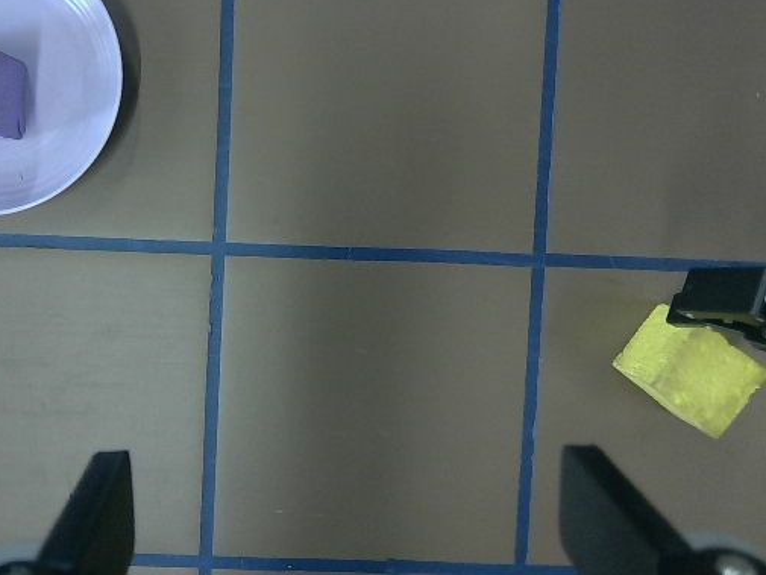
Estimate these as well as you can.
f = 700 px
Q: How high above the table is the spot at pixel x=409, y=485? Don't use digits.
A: Zero centimetres.
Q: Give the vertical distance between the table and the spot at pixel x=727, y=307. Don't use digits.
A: Ten centimetres.
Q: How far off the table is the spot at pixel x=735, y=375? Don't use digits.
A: Six centimetres.
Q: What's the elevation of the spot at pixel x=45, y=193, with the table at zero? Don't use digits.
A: Two centimetres.
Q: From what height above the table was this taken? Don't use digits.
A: Fifty-two centimetres.
